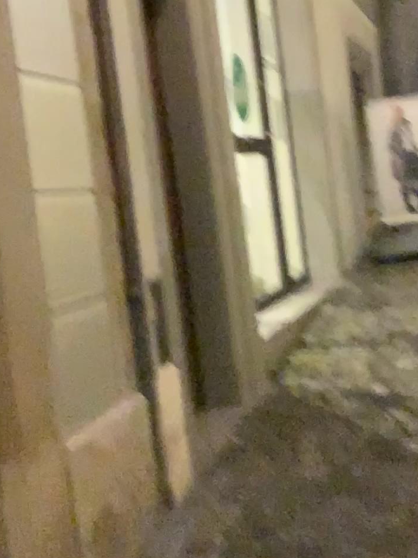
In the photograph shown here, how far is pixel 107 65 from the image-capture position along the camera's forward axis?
2.94 m

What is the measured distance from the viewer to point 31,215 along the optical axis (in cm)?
239

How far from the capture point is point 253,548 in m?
2.75

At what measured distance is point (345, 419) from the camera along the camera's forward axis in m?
3.63

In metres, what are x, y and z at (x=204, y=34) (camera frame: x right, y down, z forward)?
(-0.02, -1.02, 3.87)

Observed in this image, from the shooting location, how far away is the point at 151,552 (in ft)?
9.02

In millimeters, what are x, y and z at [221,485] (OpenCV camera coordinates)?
(45, 684, 3208)

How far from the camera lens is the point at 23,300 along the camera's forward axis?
2299 millimetres

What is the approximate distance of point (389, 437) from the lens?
3.44m

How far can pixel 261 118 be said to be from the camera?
481cm

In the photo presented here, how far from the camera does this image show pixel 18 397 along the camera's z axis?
7.48 feet

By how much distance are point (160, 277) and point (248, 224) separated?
4.74 ft

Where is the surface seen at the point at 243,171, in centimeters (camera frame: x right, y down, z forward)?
(17, -52, 451)
